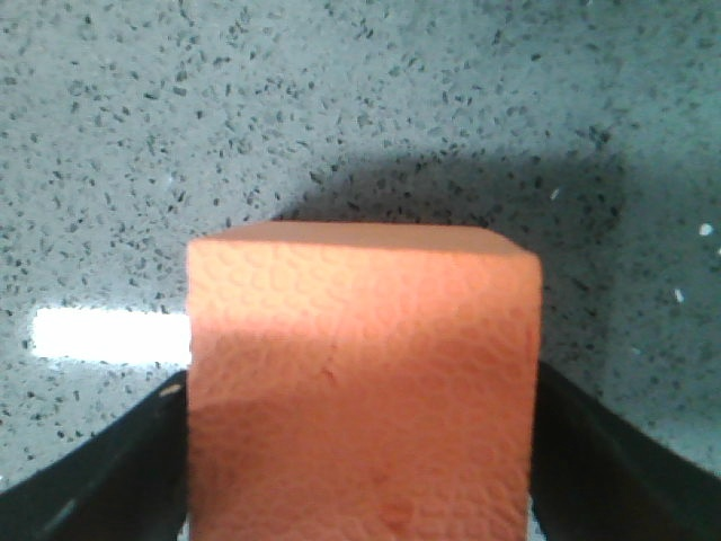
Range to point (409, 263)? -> Estimated at 3.7 inches.
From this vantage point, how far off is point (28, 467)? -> Roughly 6.6 inches from the viewpoint.
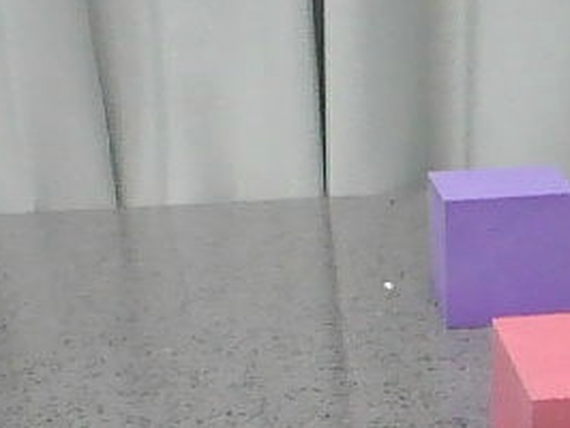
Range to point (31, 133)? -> Estimated at 28.4 inches.
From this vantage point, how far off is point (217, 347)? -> Roughly 18.3 inches from the viewpoint.
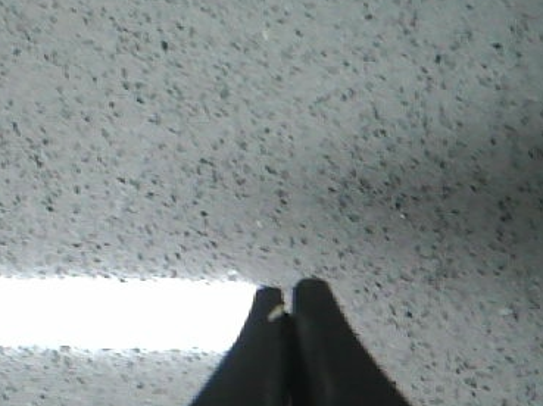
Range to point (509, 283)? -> Estimated at 9.6 inches.
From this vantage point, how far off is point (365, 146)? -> Roughly 9.7 inches from the viewpoint.
